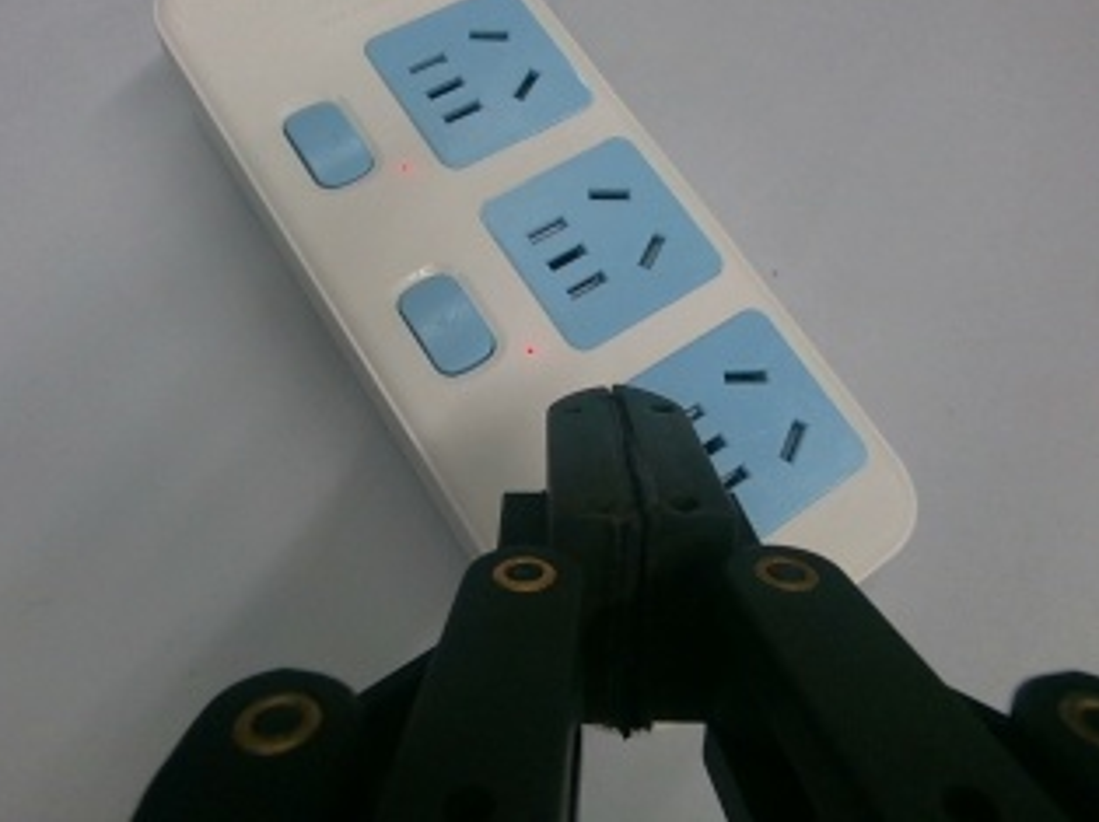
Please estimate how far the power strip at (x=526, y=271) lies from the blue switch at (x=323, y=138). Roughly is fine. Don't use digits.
two inches

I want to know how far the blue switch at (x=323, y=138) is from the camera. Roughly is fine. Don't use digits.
five inches

